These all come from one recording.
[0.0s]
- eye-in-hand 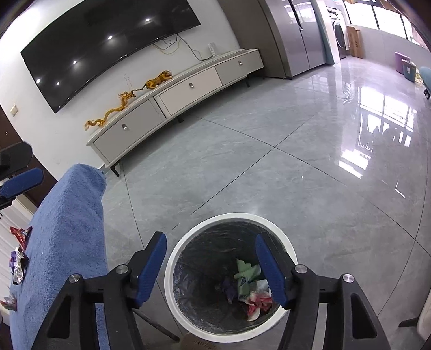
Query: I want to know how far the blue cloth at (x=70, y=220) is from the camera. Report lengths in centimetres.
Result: 25.3cm
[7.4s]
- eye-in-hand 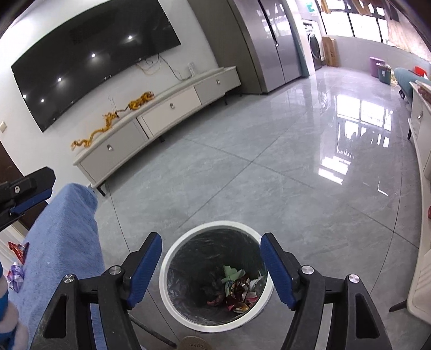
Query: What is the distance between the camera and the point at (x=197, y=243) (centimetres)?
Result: 41.9cm
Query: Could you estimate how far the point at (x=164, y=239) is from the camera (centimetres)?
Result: 75.0cm
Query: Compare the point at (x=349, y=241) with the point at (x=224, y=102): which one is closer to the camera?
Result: the point at (x=349, y=241)
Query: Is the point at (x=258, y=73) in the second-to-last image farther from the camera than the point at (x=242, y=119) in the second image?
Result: yes
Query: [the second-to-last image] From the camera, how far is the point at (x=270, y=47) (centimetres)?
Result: 133.8cm
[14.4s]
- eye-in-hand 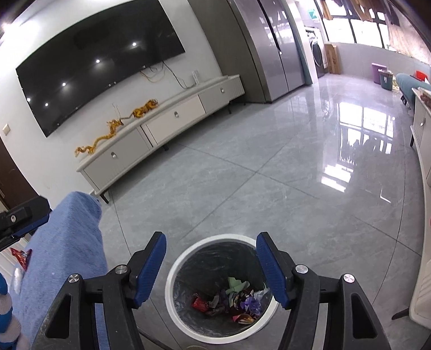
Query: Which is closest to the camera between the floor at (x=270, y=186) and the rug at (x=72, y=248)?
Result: the rug
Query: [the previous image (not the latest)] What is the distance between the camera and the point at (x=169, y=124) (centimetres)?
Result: 149.9cm
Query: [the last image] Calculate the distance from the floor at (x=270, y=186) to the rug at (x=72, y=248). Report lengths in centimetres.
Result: 82.7cm
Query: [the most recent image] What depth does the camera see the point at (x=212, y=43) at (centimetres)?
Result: 164.3cm
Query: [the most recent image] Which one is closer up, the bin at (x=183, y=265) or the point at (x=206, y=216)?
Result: the bin at (x=183, y=265)
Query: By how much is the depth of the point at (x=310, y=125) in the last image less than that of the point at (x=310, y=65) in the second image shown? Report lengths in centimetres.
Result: 74.6cm
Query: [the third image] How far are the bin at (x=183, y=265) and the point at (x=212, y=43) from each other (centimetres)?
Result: 220.6cm
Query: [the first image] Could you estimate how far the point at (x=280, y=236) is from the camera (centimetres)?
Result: 27.9cm
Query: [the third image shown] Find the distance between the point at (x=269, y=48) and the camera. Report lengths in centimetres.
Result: 144.5cm
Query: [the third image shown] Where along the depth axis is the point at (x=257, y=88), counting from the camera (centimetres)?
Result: 169.4cm
